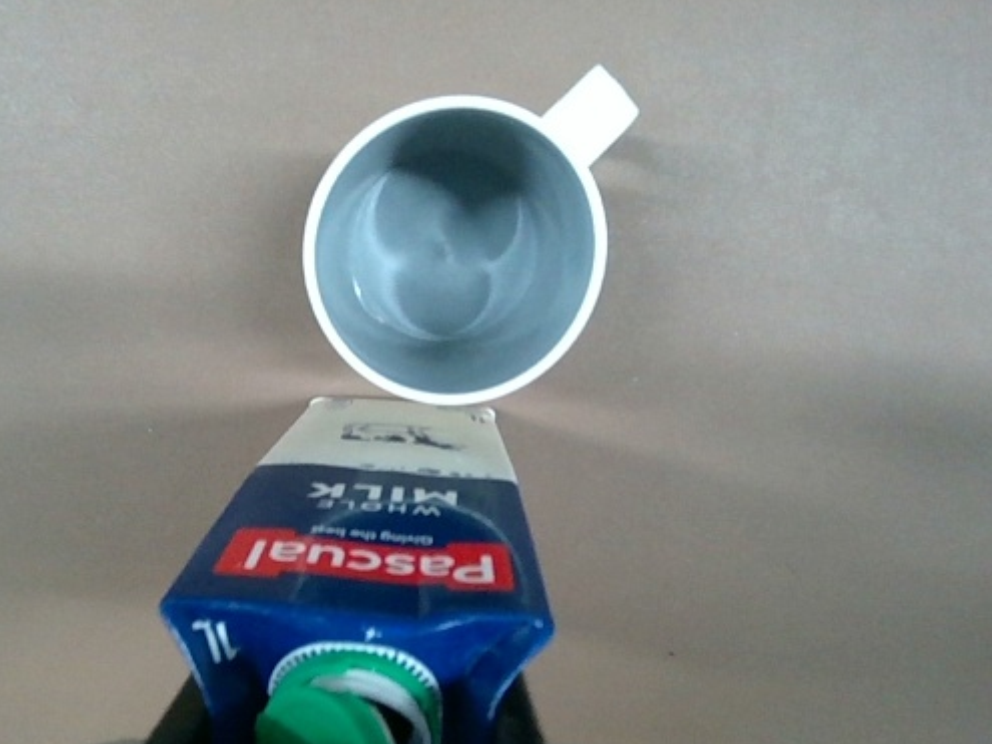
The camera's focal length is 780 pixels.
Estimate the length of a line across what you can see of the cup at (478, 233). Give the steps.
Real size ≈ 7.8 cm
Opposite edges: (453, 98), (508, 393)
Size in pixels = √((508 - 453)² + (393 - 98)²) = 300 px
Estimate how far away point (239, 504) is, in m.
0.18
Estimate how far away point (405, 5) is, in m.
0.28
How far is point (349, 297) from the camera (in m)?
0.27
